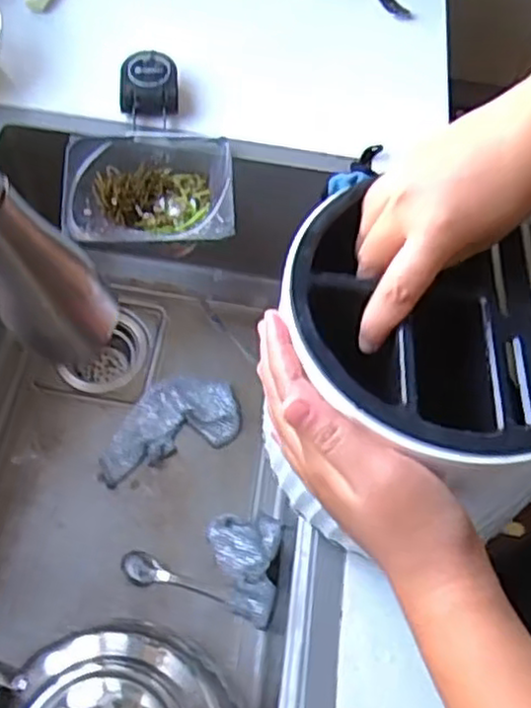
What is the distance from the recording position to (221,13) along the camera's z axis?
0.984 meters

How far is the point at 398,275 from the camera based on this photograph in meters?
0.356

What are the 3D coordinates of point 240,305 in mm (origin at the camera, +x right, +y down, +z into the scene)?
(-31, -61, 851)

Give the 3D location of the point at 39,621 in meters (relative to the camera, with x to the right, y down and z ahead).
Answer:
(-0.211, 0.246, 0.677)

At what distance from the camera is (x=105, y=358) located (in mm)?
883

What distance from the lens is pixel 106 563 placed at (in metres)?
0.707

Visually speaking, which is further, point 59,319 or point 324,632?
point 324,632

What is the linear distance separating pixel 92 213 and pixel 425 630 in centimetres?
48.3

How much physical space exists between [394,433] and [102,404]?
50.9 cm

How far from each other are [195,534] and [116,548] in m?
0.079

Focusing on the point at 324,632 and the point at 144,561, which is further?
the point at 144,561

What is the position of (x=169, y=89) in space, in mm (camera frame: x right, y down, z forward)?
(-101, -277, 697)

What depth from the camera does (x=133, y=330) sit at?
0.845 meters

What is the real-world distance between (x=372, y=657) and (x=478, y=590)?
0.209 m

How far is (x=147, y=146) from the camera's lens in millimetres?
692

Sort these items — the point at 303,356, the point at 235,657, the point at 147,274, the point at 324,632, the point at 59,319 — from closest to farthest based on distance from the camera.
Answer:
the point at 59,319
the point at 303,356
the point at 324,632
the point at 235,657
the point at 147,274

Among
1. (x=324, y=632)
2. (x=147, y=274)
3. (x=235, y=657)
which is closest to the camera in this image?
(x=324, y=632)

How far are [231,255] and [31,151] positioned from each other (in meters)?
0.262

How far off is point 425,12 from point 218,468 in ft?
1.960

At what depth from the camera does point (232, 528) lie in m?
0.713

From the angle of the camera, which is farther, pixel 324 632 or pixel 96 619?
pixel 96 619

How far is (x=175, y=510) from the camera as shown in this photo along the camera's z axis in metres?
0.736

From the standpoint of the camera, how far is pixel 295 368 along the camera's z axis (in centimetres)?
36.0
